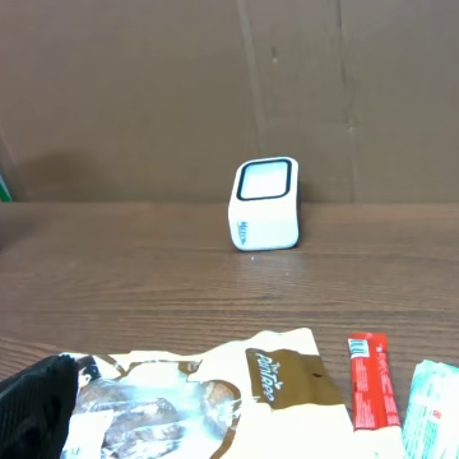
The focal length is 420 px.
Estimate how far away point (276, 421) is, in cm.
26.8
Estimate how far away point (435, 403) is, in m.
0.26
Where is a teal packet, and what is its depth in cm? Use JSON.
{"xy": [440, 408], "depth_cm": 26.0}
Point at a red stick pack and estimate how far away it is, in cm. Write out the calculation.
Pixel: (372, 381)
Edges: (352, 382), (390, 378)
Apparent size = √((390 − 352)² + (382 − 378)²) = 38 px
Real size ≈ 2.7 cm
Distance from the camera = focal length × real size / apparent size = 420 × 2.7 / 38 = 29.8 cm
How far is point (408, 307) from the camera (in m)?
0.39
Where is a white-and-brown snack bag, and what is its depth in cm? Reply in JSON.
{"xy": [256, 388], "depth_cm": 29.5}
